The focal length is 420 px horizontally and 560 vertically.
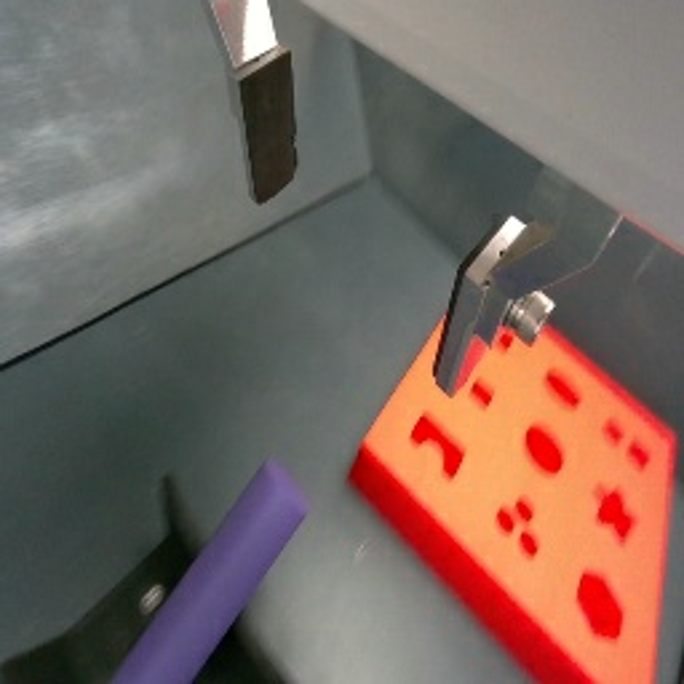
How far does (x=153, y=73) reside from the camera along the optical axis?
401mm

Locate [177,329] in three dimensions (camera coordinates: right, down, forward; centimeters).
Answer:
(-14.7, -0.8, 39.1)

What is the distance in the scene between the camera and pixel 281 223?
50.4 centimetres

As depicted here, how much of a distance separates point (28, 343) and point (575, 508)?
1.504ft

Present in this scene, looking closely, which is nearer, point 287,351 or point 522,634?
point 522,634

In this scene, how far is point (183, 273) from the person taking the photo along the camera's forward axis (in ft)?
1.40

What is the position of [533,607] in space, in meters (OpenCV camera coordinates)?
(0.138, 0.139, 0.288)

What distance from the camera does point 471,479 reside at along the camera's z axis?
32.8 cm

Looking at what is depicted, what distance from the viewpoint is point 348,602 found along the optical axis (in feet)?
1.01

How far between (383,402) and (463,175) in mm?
254

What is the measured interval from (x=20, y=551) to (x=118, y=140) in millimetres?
267

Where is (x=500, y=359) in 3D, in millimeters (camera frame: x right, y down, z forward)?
(162, 13, 404)

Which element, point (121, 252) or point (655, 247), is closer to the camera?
point (121, 252)

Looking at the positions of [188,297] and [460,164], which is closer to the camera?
[188,297]

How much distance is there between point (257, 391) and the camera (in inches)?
14.96

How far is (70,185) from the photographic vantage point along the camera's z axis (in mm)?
356

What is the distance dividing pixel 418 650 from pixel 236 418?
0.651ft

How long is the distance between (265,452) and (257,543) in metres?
0.14

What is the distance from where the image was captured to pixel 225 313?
1.358ft

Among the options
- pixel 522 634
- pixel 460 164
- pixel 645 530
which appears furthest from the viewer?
pixel 460 164

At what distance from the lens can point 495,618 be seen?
1.019 ft

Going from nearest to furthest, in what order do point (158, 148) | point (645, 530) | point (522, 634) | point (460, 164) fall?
point (522, 634)
point (645, 530)
point (158, 148)
point (460, 164)

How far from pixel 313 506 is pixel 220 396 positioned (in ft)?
0.36
